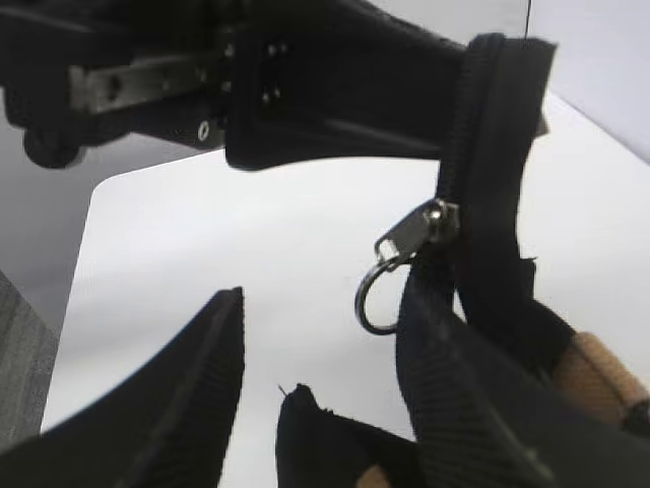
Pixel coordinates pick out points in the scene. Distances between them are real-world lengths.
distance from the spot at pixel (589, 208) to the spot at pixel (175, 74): 432 mm
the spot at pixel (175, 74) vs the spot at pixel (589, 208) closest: The spot at pixel (175, 74)
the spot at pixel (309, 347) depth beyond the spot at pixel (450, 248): 269 mm
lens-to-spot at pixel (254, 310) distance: 431 mm
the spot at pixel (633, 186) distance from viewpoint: 450 mm
